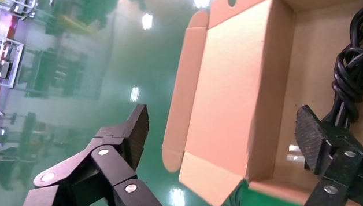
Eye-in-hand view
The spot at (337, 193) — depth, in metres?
Depth: 0.082 m.
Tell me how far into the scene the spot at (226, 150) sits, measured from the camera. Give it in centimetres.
The depth is 33.0 cm.
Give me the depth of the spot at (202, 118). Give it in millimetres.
About 400 mm from the camera.
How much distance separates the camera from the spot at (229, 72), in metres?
0.355 m, roughly.
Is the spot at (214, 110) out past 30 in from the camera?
No.
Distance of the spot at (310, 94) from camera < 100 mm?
No.
